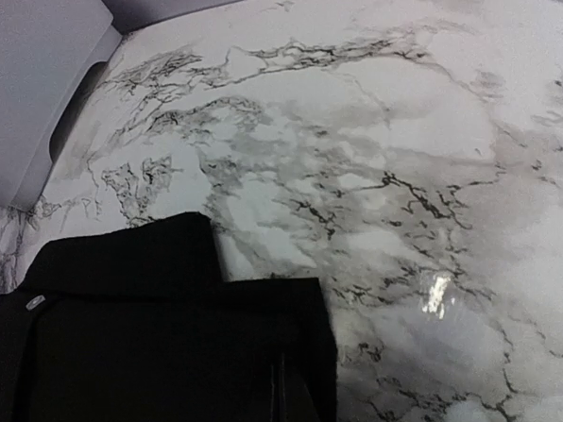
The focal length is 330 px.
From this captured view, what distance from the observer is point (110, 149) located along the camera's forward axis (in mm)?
201

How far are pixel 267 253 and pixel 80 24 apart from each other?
0.939 feet

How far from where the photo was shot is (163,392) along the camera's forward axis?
0.092 meters

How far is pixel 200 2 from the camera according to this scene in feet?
0.802

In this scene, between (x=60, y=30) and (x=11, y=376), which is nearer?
(x=11, y=376)

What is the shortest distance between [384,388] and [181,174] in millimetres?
132

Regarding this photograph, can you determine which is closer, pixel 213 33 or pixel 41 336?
pixel 41 336

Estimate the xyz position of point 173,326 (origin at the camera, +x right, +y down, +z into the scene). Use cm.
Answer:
(-3.9, 4.2, 10.8)

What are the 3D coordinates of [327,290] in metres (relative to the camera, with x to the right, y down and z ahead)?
(0.016, 0.027, 0.108)

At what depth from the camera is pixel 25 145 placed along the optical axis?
0.208 meters

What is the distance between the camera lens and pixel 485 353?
0.079m

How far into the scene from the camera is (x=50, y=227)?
0.202 meters

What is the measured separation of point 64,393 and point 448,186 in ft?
0.538

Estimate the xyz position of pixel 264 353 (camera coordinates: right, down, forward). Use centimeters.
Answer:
(-0.5, 4.5, 9.5)

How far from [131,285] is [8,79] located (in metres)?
0.210

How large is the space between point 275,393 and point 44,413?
0.099 metres

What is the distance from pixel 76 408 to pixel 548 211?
0.183m

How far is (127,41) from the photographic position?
0.277 m

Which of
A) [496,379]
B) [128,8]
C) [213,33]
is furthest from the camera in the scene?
[128,8]

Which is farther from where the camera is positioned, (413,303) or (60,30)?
(60,30)

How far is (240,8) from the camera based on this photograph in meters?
0.208

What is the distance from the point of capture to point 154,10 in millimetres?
275

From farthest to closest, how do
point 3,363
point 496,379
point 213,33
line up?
point 213,33
point 3,363
point 496,379
